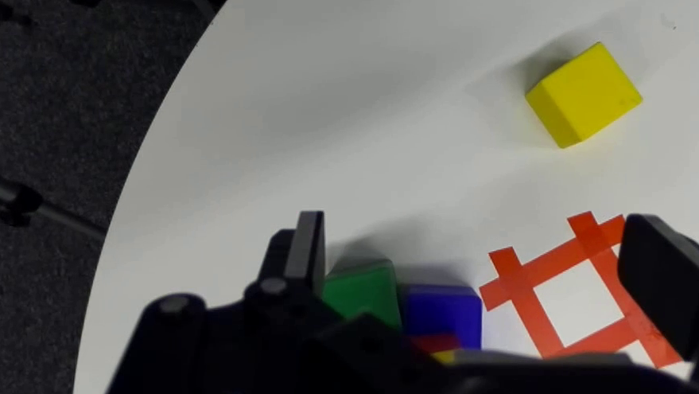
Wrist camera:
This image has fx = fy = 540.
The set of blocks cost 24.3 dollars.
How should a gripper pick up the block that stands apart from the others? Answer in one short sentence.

Line the fingers up with two opposite sides and squeeze gently before lifting.

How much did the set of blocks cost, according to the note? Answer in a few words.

24.3 dollars

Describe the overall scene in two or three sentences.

A dark gripper reaches over a white table with a curved edge, and a dark floor shows beyond it. Several colored blocks rest on the table, some of them partly hidden by the gripper. Strips of red tape are laid on the surface in a crossing pattern.

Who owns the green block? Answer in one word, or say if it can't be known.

Unknown

So how far away from us is pixel 435,164 in this picture in cm?

41 cm.

